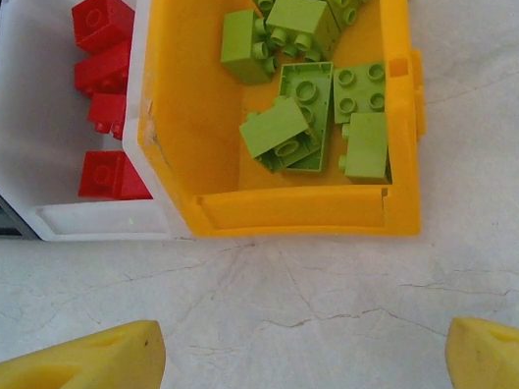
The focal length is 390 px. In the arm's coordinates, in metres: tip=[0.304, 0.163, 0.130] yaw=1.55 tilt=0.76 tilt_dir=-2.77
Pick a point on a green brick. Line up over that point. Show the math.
Green brick: at (279, 136)
Spot straight below the gripper: (381, 310)
Offset right in the picture ≈ -0.036 m
Offset up in the picture ≈ 0.082 m
Picture right, in the arm's axes = (cos(yaw), sin(yaw)) = (cos(1.55), sin(1.55)) = (0.021, 1.000)
Picture up, in the arm's axes = (-sin(yaw), cos(yaw)) = (-1.000, 0.021)
Move = offset right × picture right + offset up × picture up = -0.036 × (0.021, 1.000) + 0.082 × (-1.000, 0.021) = (-0.083, -0.034) m
Goal = tip + move = (0.304, 0.163) + (-0.083, -0.034) = (0.221, 0.129) m
Distance to move = √((-0.083)² + (-0.034)²) = 0.090 m
Lined up before the move (within 0.02 m)? 0.090 ≥ 0.02, so no
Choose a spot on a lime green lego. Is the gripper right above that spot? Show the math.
Lime green lego: at (248, 59)
Spot straight below the gripper: (381, 310)
Offset right in the picture ≈ -0.060 m
Offset up in the picture ≈ 0.137 m
Picture right, in the arm's axes = (cos(yaw), sin(yaw)) = (cos(1.55), sin(1.55)) = (0.021, 1.000)
Picture up, in the arm's axes = (-sin(yaw), cos(yaw)) = (-1.000, 0.021)
Move = offset right × picture right + offset up × picture up = -0.060 × (0.021, 1.000) + 0.137 × (-1.000, 0.021) = (-0.138, -0.057) m
Goal = tip + move = (0.304, 0.163) + (-0.138, -0.057) = (0.166, 0.106) m
Distance to move = √((-0.138)² + (-0.057)²) = 0.149 m
Lined up (within 0.02 m)? 0.149 ≥ 0.02, so no
